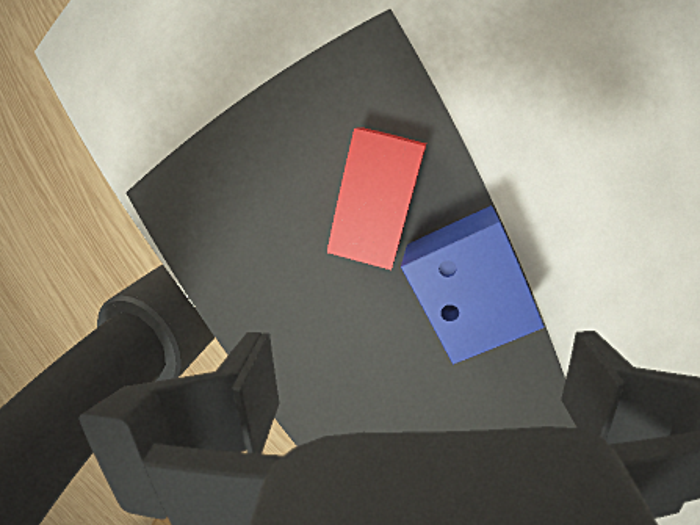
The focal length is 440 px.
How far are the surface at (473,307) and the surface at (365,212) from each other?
roughly 82 millimetres
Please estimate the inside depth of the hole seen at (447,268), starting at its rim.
roughly 4 millimetres
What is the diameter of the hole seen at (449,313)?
roughly 11 millimetres
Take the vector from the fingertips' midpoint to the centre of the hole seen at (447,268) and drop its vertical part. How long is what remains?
roughly 19 millimetres
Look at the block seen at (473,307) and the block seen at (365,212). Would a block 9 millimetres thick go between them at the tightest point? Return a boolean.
false
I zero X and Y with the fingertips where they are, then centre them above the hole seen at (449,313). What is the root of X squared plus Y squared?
roughly 45 millimetres
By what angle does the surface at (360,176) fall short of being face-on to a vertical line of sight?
roughly 0 degrees
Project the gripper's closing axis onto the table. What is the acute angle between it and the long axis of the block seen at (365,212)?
roughly 76 degrees
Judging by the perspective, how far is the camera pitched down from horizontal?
roughly 68 degrees
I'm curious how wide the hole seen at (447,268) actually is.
roughly 10 millimetres
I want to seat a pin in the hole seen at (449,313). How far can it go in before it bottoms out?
roughly 14 millimetres
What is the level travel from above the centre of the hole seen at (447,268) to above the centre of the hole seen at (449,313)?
roughly 26 millimetres
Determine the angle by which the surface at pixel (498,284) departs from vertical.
roughly 90 degrees
